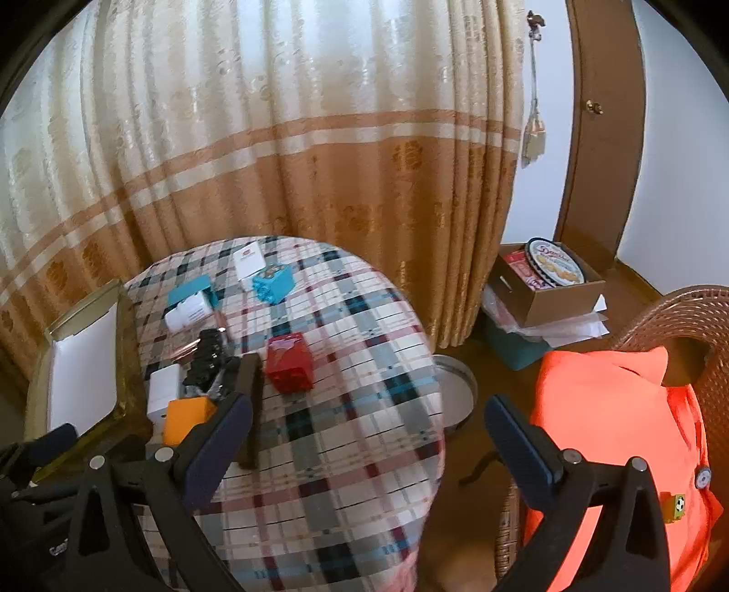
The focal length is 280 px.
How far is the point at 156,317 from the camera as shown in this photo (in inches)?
12.33

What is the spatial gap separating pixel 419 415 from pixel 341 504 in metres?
0.084

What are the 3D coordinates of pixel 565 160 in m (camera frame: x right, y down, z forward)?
(0.782, -0.606, 0.775)

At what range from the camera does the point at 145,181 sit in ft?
1.202

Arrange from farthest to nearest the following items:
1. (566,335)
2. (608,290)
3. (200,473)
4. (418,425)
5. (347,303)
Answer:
(608,290) → (566,335) → (347,303) → (418,425) → (200,473)

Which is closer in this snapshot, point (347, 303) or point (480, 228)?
point (347, 303)

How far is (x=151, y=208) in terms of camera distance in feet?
1.325

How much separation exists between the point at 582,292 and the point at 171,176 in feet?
3.680

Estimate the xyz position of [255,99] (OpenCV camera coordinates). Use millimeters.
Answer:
(-208, -395, 374)

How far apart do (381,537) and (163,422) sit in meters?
0.213

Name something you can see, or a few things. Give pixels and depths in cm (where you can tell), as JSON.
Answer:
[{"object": "tin", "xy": [553, 283], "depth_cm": 72.7}, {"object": "orange shirt", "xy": [611, 432]}, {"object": "red box", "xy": [289, 366], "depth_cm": 20.5}]

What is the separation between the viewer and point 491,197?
60.2 centimetres

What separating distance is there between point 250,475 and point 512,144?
0.770 m

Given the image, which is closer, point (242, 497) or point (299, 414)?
point (242, 497)

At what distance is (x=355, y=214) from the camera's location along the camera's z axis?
63.3 cm

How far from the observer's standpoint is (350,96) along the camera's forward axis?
442 millimetres

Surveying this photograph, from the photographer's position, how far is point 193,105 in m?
0.319

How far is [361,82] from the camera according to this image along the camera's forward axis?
0.423 metres
